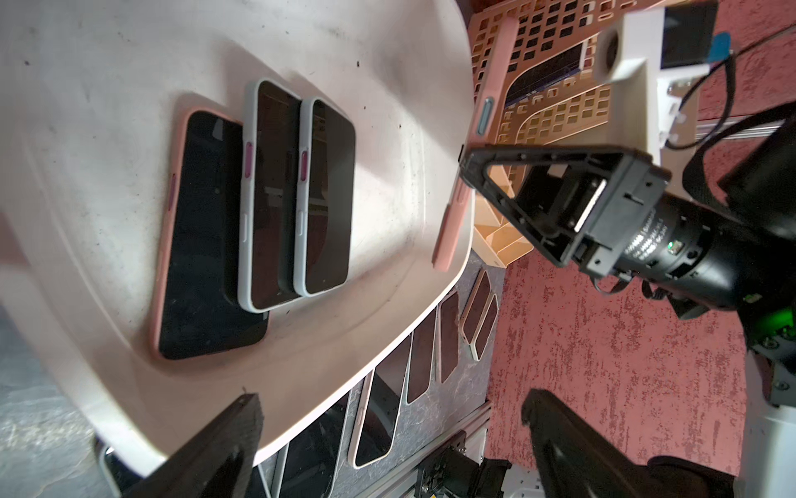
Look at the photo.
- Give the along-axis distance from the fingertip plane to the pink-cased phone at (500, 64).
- 13.6 cm.
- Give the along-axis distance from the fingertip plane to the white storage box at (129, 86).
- 11.0 cm.
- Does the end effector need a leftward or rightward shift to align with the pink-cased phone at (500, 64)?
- Right.
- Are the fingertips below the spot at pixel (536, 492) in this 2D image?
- No.
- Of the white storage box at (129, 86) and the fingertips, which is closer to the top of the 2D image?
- The white storage box at (129, 86).
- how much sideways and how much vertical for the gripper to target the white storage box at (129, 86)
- Left by 14.5 cm / up by 9.3 cm.
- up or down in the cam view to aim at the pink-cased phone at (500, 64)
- Up.
